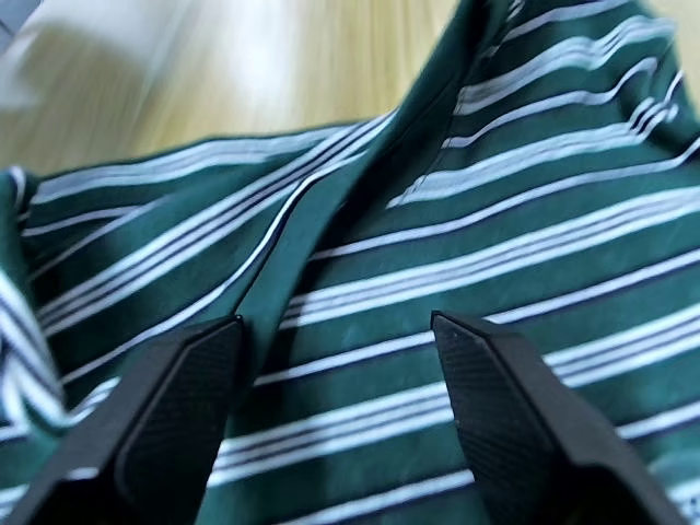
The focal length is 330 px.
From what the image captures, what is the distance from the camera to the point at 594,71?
0.483 feet

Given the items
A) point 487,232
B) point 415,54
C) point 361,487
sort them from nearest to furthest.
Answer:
point 361,487 < point 487,232 < point 415,54

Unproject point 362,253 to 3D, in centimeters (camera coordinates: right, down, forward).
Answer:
(0.4, -1.1, 12.7)

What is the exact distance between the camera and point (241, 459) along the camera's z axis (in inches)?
3.98

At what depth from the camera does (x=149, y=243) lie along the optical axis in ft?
0.41

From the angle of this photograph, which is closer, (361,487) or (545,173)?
(361,487)

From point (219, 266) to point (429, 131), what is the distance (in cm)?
10.4

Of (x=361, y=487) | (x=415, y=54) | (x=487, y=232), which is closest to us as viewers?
(x=361, y=487)

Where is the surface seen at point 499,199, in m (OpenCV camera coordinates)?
(0.059, -0.033, 0.132)

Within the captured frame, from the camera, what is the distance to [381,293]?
0.12 m

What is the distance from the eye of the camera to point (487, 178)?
0.447ft

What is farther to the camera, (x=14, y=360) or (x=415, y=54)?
(x=415, y=54)

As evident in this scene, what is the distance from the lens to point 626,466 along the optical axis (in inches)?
1.89

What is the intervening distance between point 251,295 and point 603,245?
0.13m

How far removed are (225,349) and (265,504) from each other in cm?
4.9

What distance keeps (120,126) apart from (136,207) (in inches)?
2.47

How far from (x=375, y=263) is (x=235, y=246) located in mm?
54

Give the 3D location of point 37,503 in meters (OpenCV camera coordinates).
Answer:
(-0.044, 0.031, 0.045)

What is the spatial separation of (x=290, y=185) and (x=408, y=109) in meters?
0.06

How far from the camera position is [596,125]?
14.1cm

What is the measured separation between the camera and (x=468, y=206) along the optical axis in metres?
0.13

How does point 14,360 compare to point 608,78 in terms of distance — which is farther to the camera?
point 608,78

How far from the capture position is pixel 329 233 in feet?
0.42
